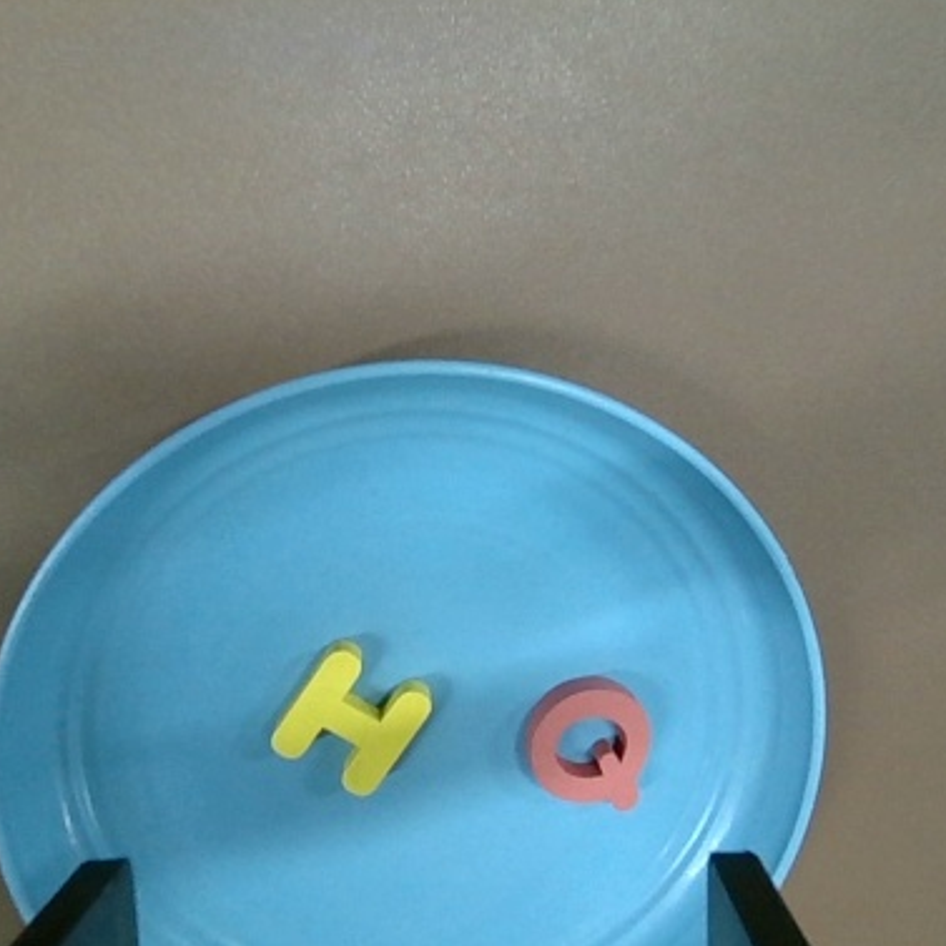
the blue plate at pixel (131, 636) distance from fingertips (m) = 0.10
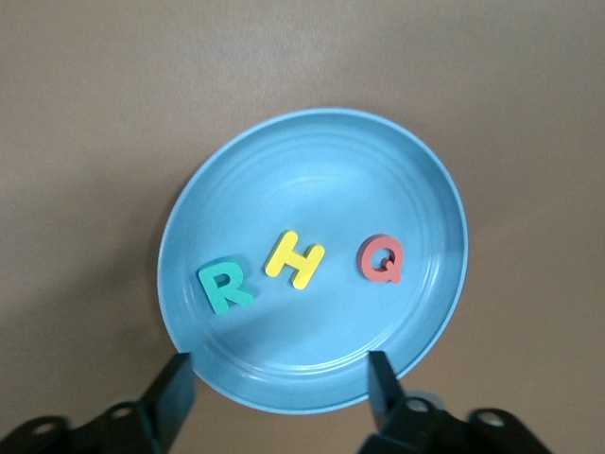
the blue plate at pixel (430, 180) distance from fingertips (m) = 0.15
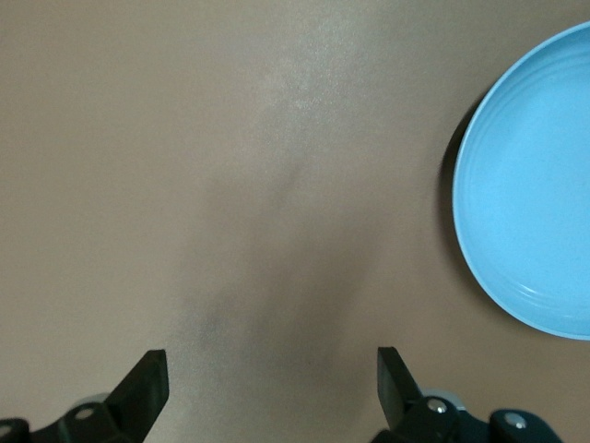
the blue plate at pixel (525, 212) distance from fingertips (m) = 0.19
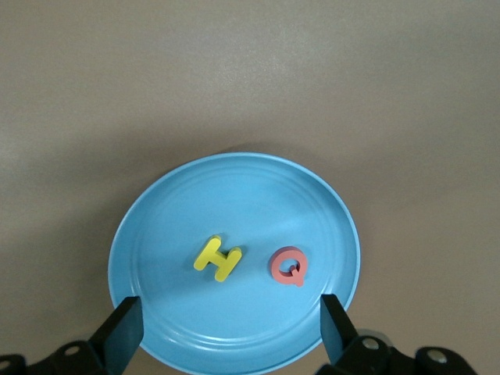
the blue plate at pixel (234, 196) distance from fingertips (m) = 0.09
